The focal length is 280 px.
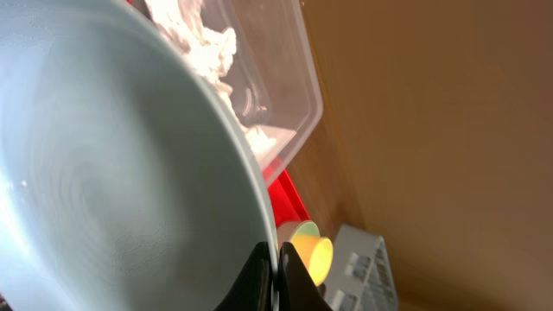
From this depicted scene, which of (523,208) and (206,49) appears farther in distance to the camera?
(523,208)

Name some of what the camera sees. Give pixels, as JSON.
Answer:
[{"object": "plate", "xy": [104, 190]}]

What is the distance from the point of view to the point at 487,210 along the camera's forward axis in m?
0.60

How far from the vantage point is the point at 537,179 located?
490 millimetres

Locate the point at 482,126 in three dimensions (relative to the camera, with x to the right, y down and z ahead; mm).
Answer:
(350, -51, 473)

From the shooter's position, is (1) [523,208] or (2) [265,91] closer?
(2) [265,91]

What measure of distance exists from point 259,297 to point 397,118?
1.816ft

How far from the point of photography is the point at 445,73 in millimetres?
443

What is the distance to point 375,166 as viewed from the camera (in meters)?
0.67

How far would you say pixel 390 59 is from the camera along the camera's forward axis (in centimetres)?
47.2

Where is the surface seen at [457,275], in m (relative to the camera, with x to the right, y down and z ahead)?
(0.530, 0.349, 0.815)

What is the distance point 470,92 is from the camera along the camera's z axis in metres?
0.44

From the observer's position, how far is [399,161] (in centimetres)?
62.2

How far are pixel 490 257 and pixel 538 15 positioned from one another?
0.59 metres

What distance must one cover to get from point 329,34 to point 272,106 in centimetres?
18.7

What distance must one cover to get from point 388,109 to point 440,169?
179 mm

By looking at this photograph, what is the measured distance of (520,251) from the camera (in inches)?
24.92
